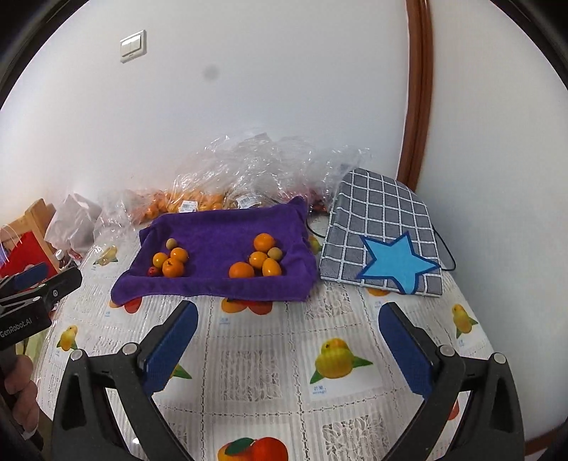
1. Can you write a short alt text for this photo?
A robot gripper reaches over a table with a fruit-print cover, where small round fruits sit on a purple cloth beside a checked cloth with a blue star.
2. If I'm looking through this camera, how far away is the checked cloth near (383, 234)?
0.420 m.
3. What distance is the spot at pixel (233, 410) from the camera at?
0.203 m.
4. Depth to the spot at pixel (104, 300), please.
0.314 m.
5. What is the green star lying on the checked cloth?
The star is blue, not green.
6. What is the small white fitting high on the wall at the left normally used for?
It looks like a light switch, which is normally used to turn lights on and off.
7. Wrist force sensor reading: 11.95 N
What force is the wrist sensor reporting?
11.95 N
